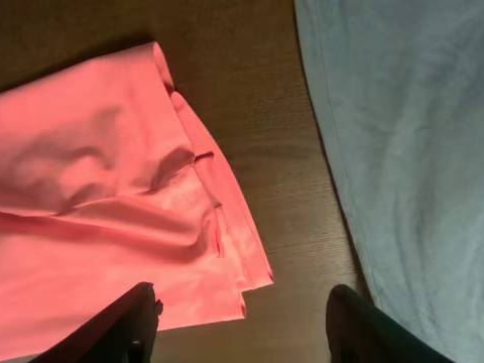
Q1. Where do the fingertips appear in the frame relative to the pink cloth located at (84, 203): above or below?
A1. Below

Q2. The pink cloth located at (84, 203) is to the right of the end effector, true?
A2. No

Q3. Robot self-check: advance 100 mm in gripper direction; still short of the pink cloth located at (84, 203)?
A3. Yes

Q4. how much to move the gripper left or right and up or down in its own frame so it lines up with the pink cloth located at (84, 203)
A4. 120 mm to the left, then 48 mm down

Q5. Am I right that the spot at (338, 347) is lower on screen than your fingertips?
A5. Yes

